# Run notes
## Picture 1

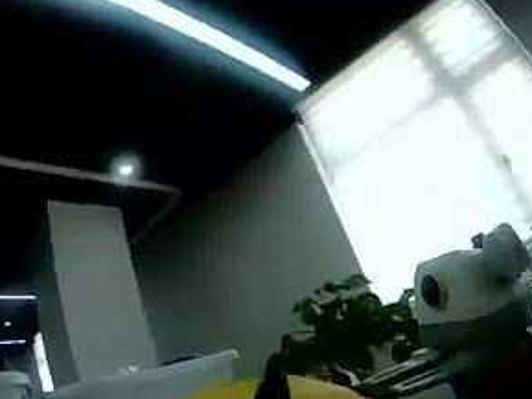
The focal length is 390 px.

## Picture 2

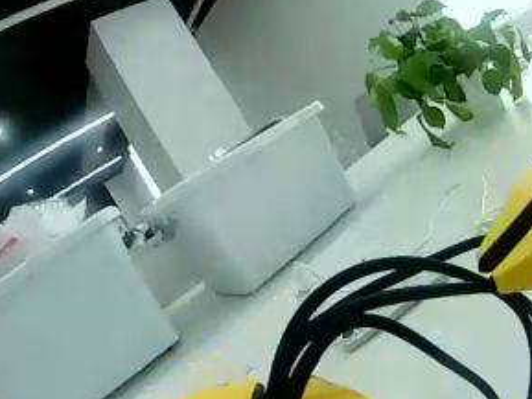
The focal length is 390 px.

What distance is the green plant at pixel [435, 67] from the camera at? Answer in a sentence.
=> Measured from the camera, the green plant at pixel [435, 67] is 74 centimeters away.
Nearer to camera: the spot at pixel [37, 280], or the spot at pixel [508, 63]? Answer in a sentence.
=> For the spot at pixel [37, 280] versus the spot at pixel [508, 63], closer to the camera is the spot at pixel [37, 280].
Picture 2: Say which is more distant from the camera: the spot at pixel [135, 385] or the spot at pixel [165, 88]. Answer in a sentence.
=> Looking at the spot at pixel [135, 385] and the spot at pixel [165, 88], the one further back is the spot at pixel [165, 88].
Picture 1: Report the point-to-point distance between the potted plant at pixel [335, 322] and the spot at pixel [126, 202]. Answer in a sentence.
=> From the potted plant at pixel [335, 322] to the spot at pixel [126, 202] it is 329 centimeters.
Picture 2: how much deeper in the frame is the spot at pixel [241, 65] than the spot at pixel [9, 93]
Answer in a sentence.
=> The depth offset of the spot at pixel [241, 65] relative to the spot at pixel [9, 93] is 86 centimeters.
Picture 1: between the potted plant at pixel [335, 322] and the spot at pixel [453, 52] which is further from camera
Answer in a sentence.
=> Comparing the spot at pixel [453, 52] and the potted plant at pixel [335, 322], the more distant object is the spot at pixel [453, 52].
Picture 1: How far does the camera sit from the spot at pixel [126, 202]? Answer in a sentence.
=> The estimated depth of the spot at pixel [126, 202] from the camera is 379 centimeters.
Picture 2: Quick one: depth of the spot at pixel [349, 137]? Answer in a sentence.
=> The picture puts the spot at pixel [349, 137] at a depth of 340 centimeters.
